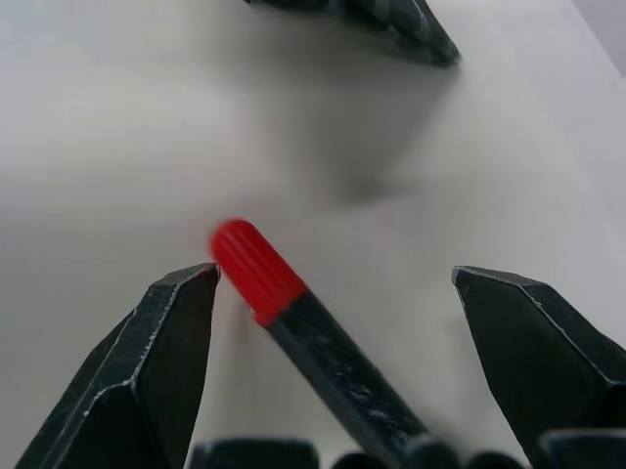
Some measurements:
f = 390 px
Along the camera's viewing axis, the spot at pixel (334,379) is 4.0 in out.
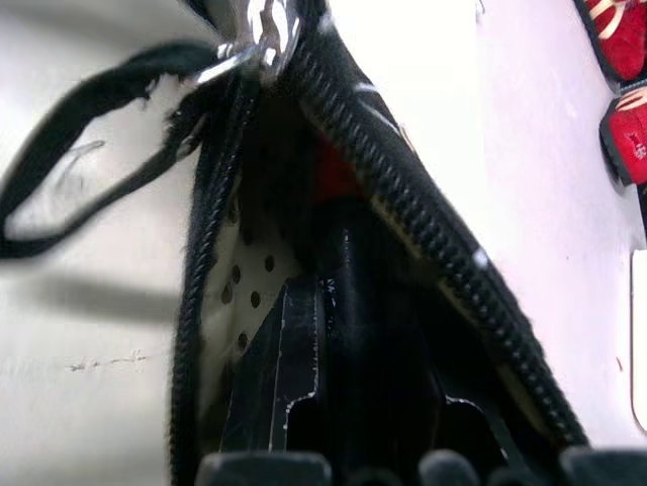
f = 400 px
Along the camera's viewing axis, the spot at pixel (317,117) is 2.5 in out.
